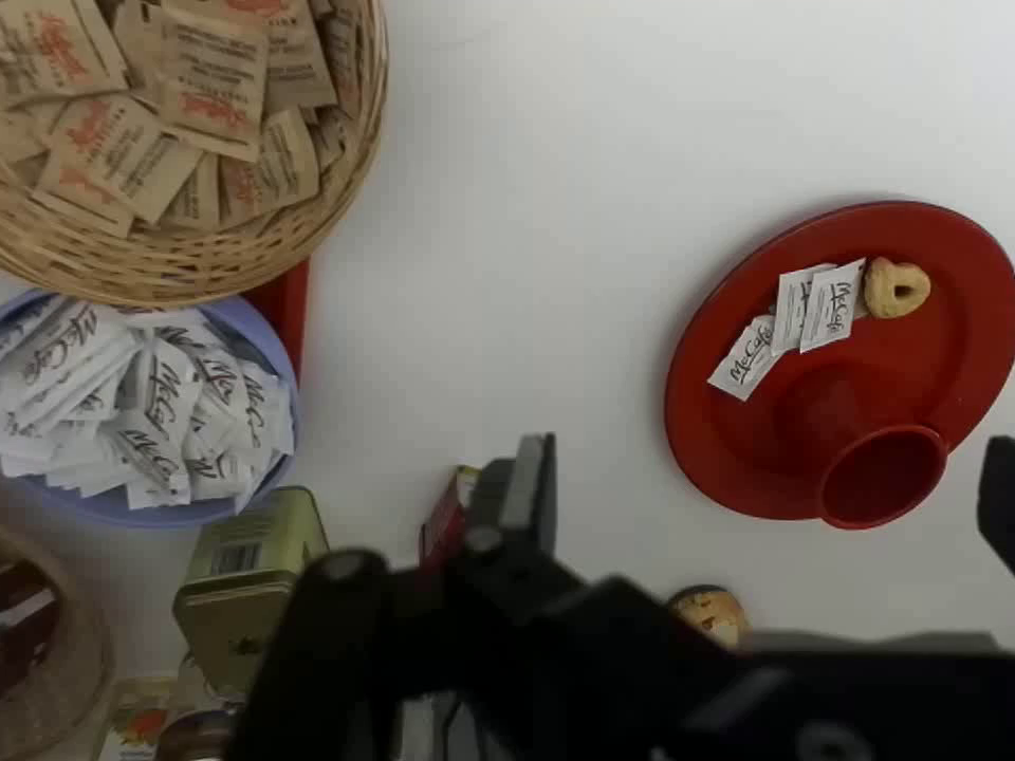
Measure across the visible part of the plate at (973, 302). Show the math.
Actual size ≈ 25.6 cm
Edges: (669, 439), (1012, 269)
Size in the image = √((1012 - 669)² + (439 - 269)²) = 383 px
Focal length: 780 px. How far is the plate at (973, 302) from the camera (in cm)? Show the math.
Depth = focal length · actual size / size in the image = 780 · 25.6 / 383 = 52.1 cm
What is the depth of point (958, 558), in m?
0.684
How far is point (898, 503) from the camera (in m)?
0.545
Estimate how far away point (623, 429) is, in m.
0.542
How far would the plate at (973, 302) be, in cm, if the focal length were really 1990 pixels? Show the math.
Depth = focal length · actual size / size in the image = 1990 · 25.6 / 383 = 133.0 cm
